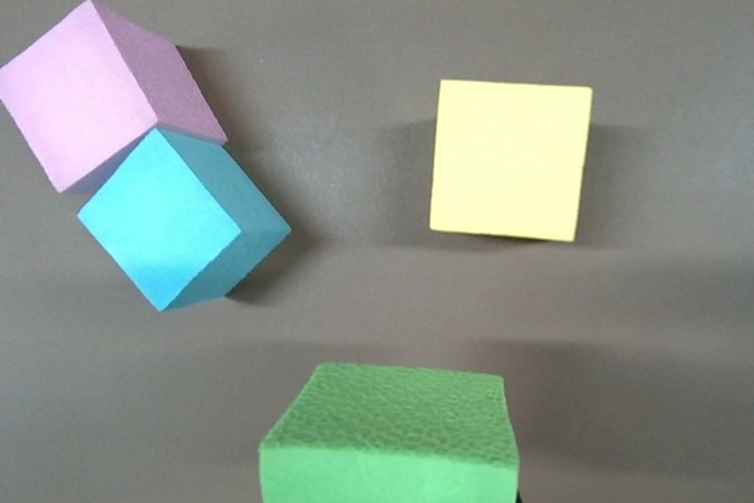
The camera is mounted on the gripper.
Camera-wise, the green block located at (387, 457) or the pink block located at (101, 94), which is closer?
green block
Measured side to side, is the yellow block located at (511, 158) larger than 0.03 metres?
yes
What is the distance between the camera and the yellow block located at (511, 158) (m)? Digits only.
0.208
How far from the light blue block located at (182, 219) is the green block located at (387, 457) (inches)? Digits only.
6.9
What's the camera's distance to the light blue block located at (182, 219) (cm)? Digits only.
23.6
